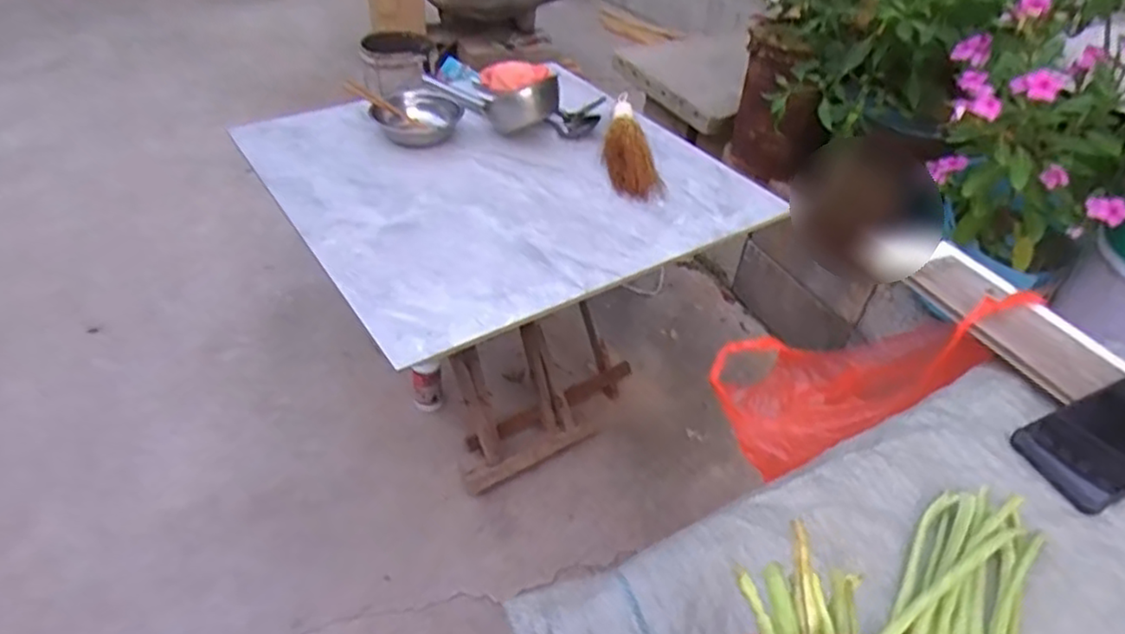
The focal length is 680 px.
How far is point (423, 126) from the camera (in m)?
1.36
